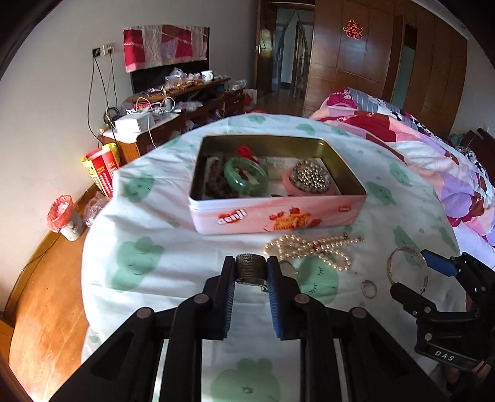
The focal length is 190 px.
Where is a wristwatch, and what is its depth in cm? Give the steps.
Pixel: (250, 270)
Edges: (251, 253), (251, 285)
Size in pixels = 285 − 253 = 32 px
Real size ≈ 2.0 cm
Depth = focal length × real size / size in pixels = 190 × 2.0 / 32 = 11.9 cm
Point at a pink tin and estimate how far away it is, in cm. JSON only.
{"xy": [278, 216], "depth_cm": 18.9}
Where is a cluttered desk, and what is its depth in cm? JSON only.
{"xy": [173, 102], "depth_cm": 94.7}
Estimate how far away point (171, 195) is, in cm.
22.9
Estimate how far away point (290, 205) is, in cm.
18.0
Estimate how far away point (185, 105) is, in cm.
115.4
